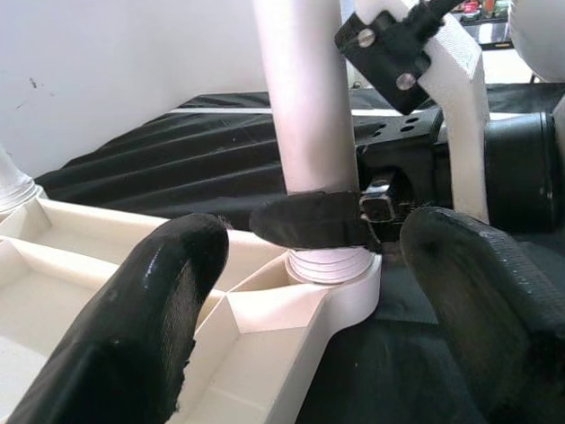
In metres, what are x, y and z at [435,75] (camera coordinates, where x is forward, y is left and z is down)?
(0.125, -0.052, -0.046)

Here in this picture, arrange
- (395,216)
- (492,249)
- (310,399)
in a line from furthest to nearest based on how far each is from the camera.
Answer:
(310,399)
(395,216)
(492,249)

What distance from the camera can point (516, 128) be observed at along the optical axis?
12.7cm

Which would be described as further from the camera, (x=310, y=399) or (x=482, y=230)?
(x=310, y=399)

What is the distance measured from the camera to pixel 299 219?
0.171 metres

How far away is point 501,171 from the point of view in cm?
12.7

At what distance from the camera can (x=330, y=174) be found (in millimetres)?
175

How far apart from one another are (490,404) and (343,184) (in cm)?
12.2

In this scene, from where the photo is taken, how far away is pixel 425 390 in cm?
19.8

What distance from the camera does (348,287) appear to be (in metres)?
0.219

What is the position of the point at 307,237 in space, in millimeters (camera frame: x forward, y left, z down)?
(175, -12, 12)

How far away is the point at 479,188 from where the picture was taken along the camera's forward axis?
0.131m

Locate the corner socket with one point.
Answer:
[331, 288]

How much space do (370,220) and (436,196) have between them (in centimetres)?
2.7

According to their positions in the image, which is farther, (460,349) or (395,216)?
(395,216)

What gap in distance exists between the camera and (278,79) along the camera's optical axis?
0.168 metres

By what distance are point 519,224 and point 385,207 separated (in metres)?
0.047

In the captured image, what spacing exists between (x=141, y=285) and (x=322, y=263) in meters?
0.157
